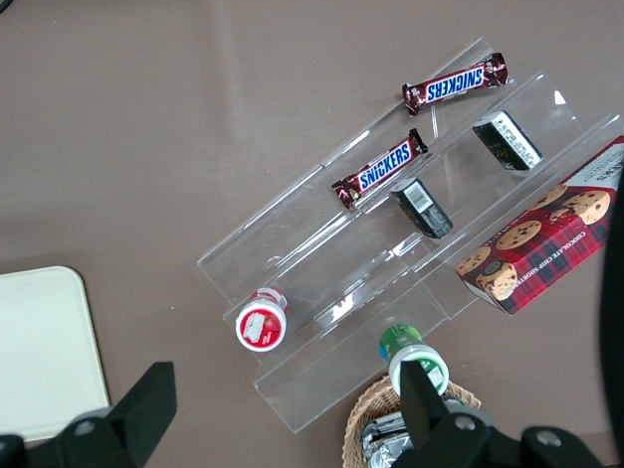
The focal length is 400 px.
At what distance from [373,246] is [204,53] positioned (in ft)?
1.21

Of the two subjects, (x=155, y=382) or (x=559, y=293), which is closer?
(x=155, y=382)

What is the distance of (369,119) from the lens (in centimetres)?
56.9

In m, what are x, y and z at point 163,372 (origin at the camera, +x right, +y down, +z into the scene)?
(-0.048, 0.045, 0.131)

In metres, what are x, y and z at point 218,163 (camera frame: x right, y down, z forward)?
(-0.136, -0.103, 0.574)

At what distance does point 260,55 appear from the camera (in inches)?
22.00

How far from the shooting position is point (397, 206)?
1.906 ft

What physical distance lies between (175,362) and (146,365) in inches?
1.71

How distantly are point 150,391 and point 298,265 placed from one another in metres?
0.47

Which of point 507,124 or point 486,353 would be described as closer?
point 507,124

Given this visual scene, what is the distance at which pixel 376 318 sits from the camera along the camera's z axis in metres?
0.48

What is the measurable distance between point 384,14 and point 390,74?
82 millimetres

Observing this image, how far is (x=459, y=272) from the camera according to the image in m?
0.45

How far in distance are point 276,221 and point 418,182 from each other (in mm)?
232

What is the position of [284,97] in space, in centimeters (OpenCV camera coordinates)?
(-4.0, -19.6, 56.6)

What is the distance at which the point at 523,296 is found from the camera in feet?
1.19

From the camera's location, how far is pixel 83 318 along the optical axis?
1.933 feet

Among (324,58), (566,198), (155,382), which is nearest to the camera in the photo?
(155,382)

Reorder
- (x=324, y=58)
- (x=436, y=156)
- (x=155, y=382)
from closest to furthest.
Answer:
(x=155, y=382), (x=436, y=156), (x=324, y=58)

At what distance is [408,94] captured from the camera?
52.6 centimetres

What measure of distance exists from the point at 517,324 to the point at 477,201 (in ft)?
0.66

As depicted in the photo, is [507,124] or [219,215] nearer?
[507,124]

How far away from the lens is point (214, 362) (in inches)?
23.72
